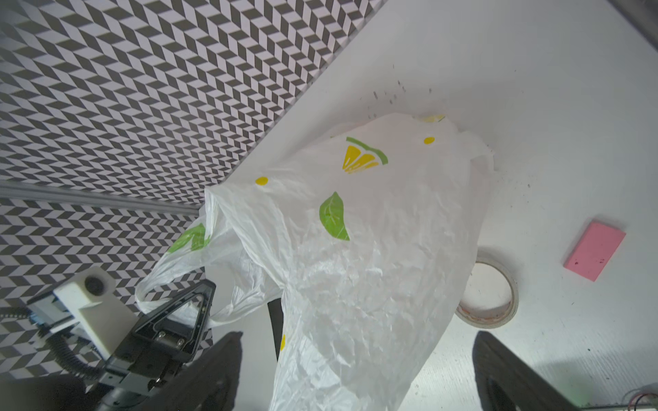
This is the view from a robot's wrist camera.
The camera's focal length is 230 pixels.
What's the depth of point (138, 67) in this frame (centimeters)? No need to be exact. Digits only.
45
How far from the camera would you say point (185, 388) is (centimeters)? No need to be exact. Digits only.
6
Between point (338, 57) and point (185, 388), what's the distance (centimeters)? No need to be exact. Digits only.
59
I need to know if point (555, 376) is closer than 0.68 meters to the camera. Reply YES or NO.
YES
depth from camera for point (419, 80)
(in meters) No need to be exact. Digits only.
0.41
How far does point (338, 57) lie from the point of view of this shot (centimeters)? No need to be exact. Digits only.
52
